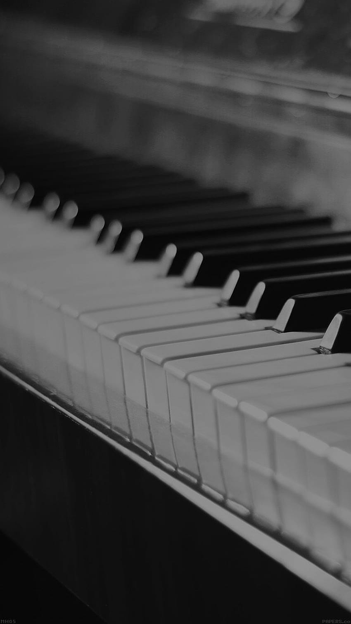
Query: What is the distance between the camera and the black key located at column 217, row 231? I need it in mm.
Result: 499 mm.
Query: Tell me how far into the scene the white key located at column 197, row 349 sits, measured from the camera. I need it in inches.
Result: 15.2 in.
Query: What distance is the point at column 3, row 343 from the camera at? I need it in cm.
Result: 47.1 cm.
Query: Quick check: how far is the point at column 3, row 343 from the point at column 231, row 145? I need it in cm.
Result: 14.1 cm.
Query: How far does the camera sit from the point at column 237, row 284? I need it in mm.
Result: 432 mm.
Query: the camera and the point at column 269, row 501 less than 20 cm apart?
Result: Nope.
